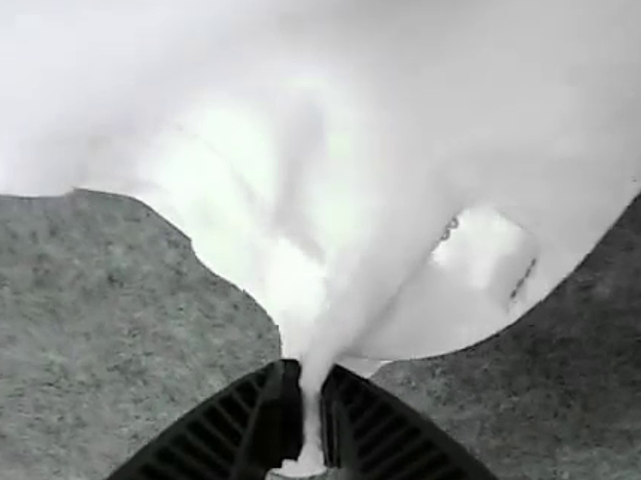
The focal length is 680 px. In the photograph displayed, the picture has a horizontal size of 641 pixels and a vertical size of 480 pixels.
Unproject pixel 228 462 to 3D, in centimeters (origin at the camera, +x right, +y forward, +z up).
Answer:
(-1.4, 10.0, -3.3)

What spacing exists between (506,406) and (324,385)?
0.304 ft

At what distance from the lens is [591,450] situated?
0.683ft

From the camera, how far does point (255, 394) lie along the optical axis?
0.395 ft

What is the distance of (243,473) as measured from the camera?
0.329 feet

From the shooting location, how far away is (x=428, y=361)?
0.629 feet

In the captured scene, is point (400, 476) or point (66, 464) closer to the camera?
point (400, 476)

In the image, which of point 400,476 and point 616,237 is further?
point 616,237

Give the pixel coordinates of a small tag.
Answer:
(494, 255)

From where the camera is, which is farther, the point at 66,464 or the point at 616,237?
the point at 66,464

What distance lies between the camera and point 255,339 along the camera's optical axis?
0.638 feet

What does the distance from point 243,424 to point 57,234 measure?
3.56 inches

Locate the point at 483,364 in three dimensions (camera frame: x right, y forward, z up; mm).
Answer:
(46, 191, -35)

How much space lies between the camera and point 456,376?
19.4 cm

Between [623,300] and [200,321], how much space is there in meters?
0.12

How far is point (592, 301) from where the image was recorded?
17.7 cm

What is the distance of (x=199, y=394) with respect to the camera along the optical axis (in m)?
0.21

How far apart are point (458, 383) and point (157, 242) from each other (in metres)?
0.09
